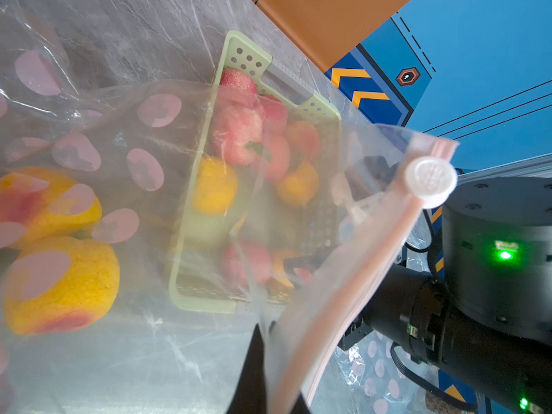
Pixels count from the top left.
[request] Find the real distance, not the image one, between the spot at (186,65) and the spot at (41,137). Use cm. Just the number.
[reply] 19.0
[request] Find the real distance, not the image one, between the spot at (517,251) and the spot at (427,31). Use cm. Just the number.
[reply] 50.3
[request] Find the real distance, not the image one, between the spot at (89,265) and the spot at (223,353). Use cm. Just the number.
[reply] 18.5
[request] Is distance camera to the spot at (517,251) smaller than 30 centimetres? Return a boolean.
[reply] true
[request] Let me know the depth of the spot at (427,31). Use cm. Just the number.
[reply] 44.2
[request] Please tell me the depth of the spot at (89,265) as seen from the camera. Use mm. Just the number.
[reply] 181
